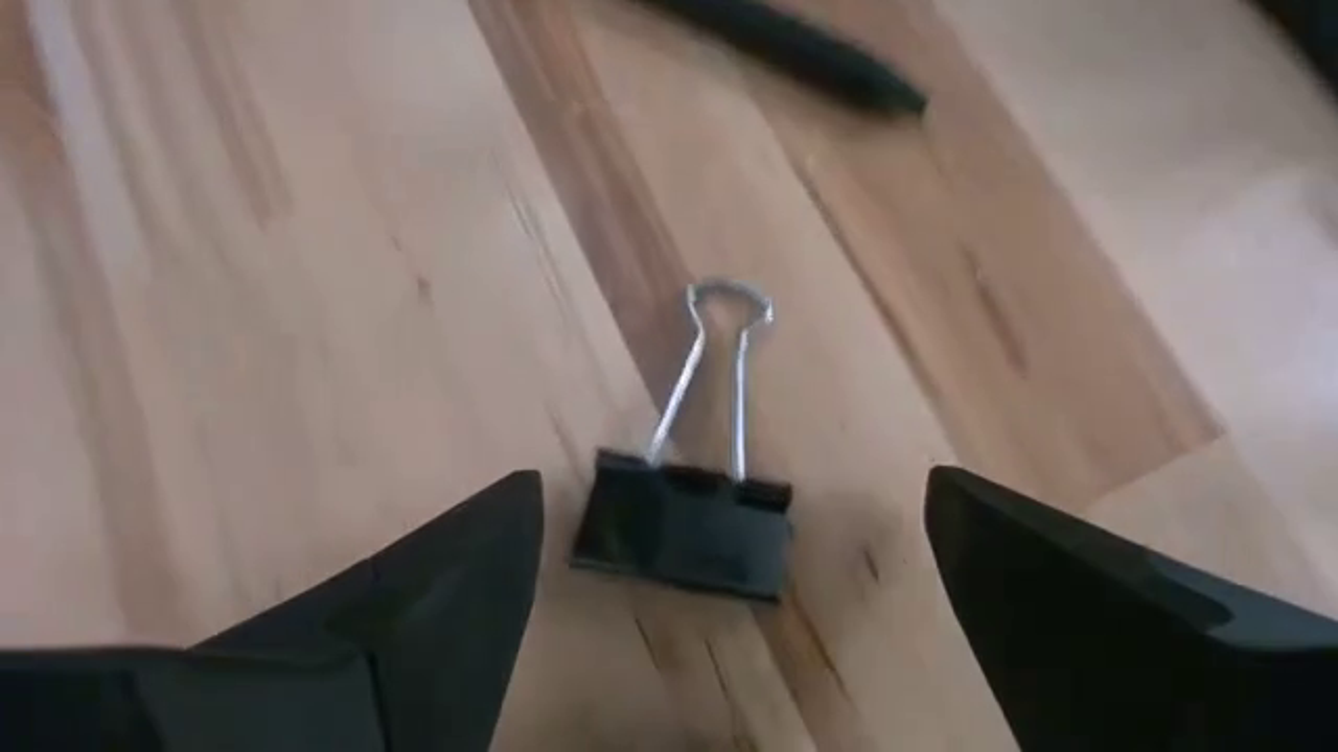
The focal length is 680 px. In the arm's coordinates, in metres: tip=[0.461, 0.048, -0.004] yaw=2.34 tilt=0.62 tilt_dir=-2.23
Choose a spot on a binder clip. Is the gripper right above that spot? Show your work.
Binder clip: pixel (684, 525)
Spot straight below the gripper: (748, 495)
Error right in the picture ≈ -0.011 m
Error up in the picture ≈ -0.005 m
Picture right, in the arm's axes = (cos(yaw), sin(yaw)) = (cos(2.34), sin(2.34)) = (-0.696, 0.718)
Picture up, in the arm's axes = (-sin(yaw), cos(yaw)) = (-0.718, -0.696)
Move = error right · picture right + error up · picture up = -0.011 · (-0.696, 0.718) + (-0.005) · (-0.718, -0.696) = (0.011, -0.004) m
Target = tip + move = (0.461, 0.048) + (0.011, -0.004) = (0.472, 0.044) m
Distance to move = √(0.011² + (-0.004)²) = 0.012 m
Lined up (within 0.02 m)? 0.012 < 0.02, so yes
